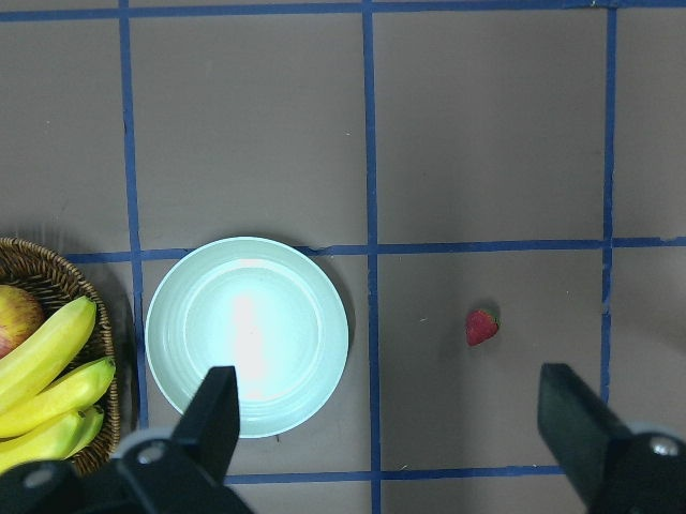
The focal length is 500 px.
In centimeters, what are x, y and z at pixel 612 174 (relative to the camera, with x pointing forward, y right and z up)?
(50.2, 26.2, 8.1)

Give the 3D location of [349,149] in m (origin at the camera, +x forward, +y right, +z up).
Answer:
(0.499, -0.002, 0.105)

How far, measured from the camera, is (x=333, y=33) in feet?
1.608

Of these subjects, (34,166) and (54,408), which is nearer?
(54,408)

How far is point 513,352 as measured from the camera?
1.691 ft

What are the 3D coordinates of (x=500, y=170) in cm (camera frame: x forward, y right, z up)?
(50.1, 14.8, 8.4)

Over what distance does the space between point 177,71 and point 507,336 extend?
424 mm

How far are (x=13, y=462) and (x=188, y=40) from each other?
421mm

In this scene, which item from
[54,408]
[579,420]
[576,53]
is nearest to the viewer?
[579,420]

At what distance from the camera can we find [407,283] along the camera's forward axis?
50.9 centimetres

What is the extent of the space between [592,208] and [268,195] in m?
0.326

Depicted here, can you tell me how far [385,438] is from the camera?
52.1 centimetres

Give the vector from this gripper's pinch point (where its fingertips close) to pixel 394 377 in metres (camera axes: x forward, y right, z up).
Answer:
(0.358, 0.033, -0.088)

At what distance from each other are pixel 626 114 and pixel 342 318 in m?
0.349

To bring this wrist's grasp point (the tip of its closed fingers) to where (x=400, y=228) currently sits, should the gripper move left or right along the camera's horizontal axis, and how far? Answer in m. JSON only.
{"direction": "right", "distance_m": 0.037}

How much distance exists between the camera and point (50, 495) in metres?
0.088

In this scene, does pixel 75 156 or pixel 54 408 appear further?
pixel 75 156

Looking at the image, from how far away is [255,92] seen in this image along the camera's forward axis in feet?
1.620

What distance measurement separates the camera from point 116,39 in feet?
1.604

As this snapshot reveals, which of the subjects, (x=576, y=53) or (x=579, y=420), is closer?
(x=579, y=420)

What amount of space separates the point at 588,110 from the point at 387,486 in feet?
1.429

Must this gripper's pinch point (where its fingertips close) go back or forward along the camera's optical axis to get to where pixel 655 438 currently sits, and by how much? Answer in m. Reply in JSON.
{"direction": "back", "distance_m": 0.056}

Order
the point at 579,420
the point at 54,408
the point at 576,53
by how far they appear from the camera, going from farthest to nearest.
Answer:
the point at 576,53, the point at 54,408, the point at 579,420

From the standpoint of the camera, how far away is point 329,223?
50.4 cm

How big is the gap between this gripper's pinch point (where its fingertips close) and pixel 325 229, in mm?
353

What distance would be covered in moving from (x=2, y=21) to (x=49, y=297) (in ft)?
0.899

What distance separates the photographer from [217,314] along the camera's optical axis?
505 millimetres
